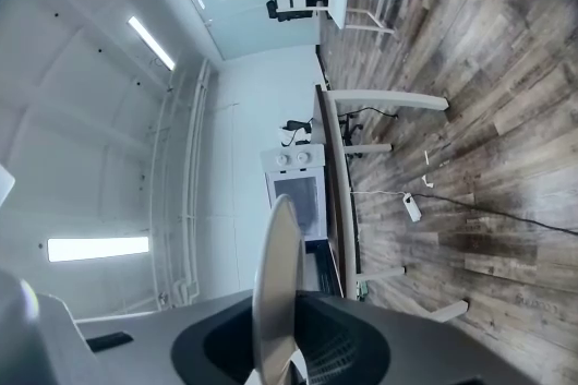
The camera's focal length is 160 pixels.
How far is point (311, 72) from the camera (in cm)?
295.9
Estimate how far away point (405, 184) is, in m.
1.183
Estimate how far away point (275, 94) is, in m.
3.014
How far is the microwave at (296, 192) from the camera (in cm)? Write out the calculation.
Real size ≈ 23.6 cm
Edge pixels: (267, 193), (324, 192)
Size in pixels = √((324 − 267)² + (193 − 192)²) = 57 px
Depth = focal length × real size ÷ size in pixels = 160 × 23.6 ÷ 57 = 66.2 cm
